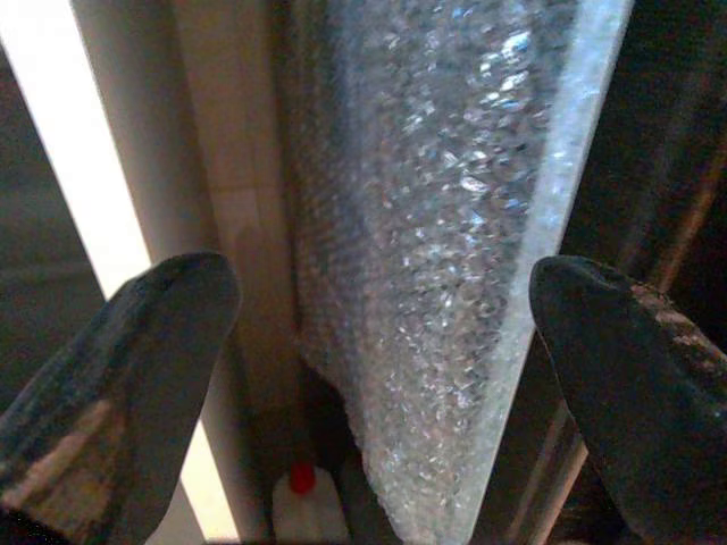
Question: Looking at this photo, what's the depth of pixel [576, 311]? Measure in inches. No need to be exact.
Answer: It's 3in away.

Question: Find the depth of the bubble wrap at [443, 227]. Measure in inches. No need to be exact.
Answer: Roughly 6in from the viewpoint.

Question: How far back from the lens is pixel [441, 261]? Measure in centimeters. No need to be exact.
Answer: The camera is 15cm from pixel [441, 261].

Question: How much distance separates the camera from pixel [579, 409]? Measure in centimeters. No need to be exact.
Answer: That's 8cm.

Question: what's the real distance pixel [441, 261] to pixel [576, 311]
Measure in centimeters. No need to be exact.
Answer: I'd say 7cm.

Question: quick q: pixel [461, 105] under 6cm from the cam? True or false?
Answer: False

